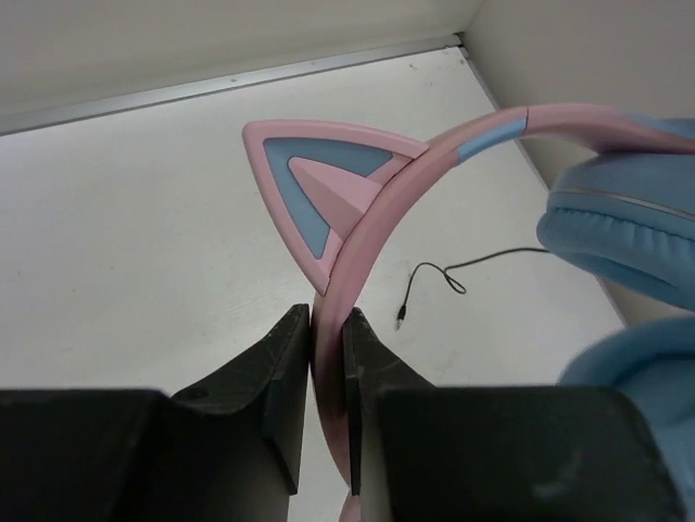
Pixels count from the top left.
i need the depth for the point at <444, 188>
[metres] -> around 0.641 m
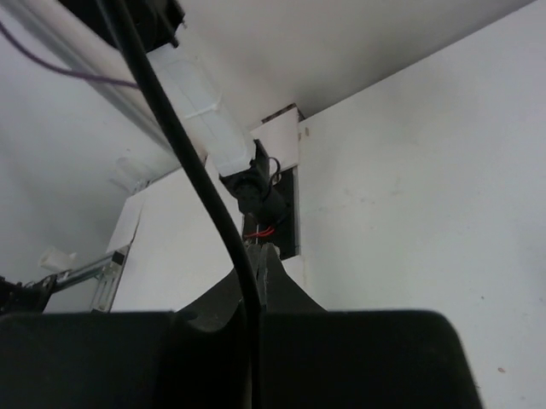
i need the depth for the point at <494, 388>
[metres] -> around 0.302 m
